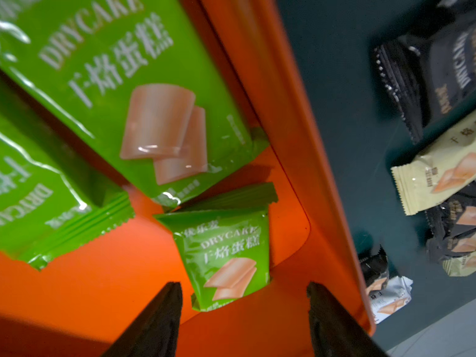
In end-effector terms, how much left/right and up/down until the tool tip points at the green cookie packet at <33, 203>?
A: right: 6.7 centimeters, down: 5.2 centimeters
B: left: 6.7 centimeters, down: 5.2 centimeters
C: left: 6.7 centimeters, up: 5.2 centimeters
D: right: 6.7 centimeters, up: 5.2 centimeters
C
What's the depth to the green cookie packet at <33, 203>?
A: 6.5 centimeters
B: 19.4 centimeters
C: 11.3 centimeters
A
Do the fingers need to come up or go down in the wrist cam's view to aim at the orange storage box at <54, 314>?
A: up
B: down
B
